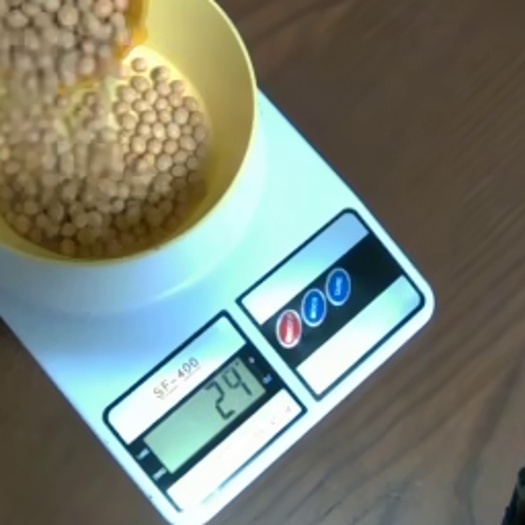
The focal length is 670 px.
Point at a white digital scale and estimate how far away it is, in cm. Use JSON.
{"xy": [199, 366], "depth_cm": 27.8}
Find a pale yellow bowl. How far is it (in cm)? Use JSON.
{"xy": [195, 39], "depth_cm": 25.7}
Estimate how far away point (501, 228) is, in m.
0.32
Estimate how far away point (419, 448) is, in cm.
29.6
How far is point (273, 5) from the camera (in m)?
0.34
